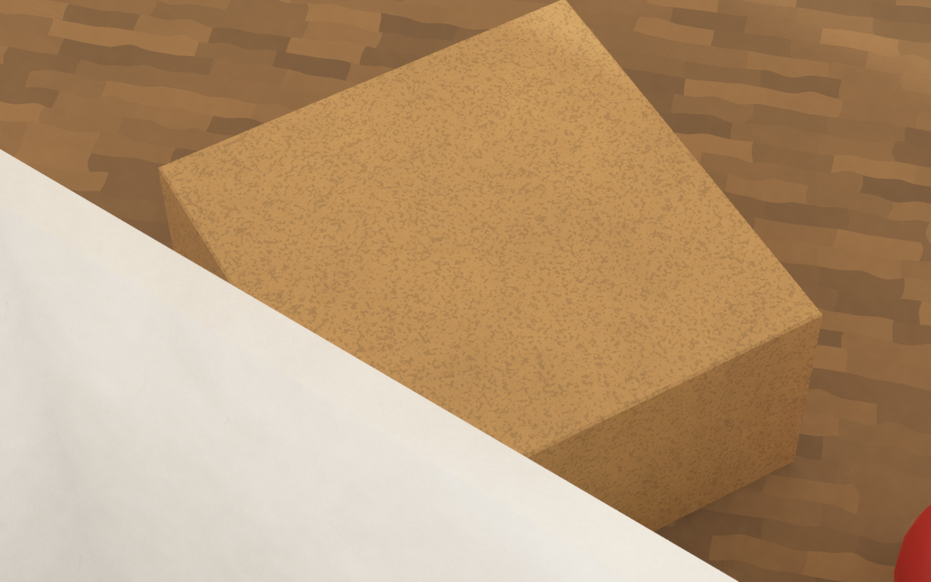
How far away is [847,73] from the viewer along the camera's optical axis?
0.807 meters

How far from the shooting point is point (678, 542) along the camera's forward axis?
0.691 metres

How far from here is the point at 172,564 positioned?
1.907ft

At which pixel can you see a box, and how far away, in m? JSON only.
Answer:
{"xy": [522, 262], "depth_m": 0.657}

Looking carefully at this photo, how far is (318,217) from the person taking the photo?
2.190 feet

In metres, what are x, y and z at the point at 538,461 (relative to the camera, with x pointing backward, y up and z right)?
(-0.622, -0.047, 0.020)

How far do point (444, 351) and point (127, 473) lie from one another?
0.381 feet

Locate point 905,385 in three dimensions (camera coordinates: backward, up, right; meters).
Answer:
(-0.725, -0.031, 0.142)

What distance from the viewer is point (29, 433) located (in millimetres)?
553

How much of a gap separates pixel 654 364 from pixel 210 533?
0.148 m

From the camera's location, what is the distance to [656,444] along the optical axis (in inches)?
25.64

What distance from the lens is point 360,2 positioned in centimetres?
83.0

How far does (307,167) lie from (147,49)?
162 millimetres

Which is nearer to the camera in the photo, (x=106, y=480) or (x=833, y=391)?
(x=106, y=480)

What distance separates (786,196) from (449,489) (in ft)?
1.138

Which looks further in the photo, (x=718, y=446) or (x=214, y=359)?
(x=718, y=446)

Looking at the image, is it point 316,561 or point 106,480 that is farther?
point 106,480

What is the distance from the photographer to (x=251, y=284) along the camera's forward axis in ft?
2.142
